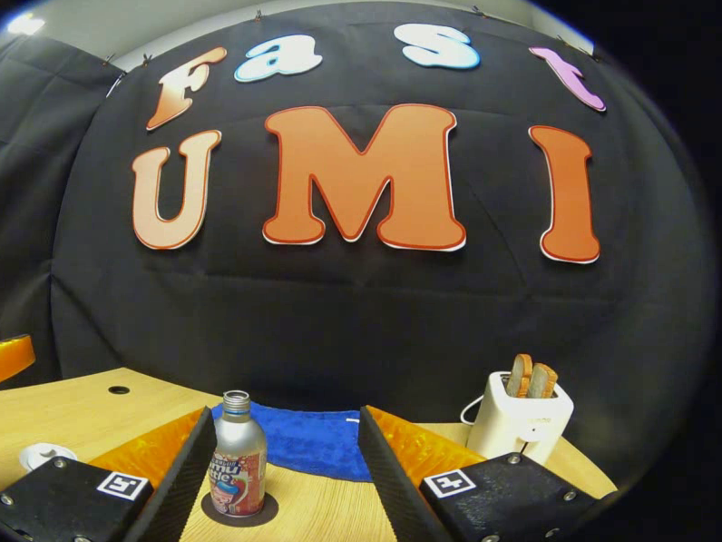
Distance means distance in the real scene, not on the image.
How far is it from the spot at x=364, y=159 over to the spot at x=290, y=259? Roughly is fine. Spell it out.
Two hundred twenty-three millimetres.
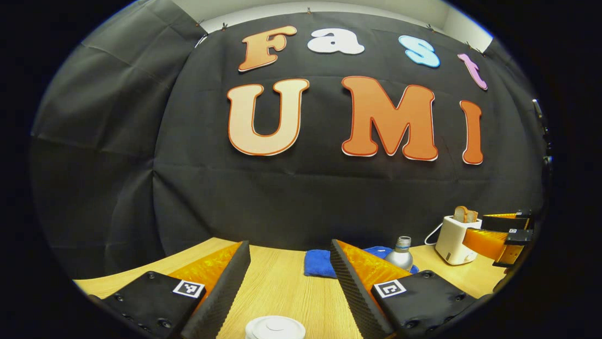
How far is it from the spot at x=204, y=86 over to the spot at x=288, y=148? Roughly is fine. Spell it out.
Five hundred five millimetres.
